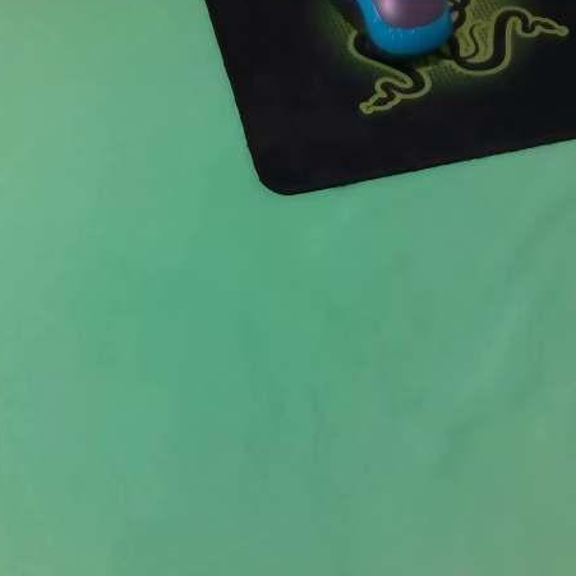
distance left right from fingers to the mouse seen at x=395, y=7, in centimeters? right by 9.7 centimeters
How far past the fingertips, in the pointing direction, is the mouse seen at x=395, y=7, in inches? 15.8 inches
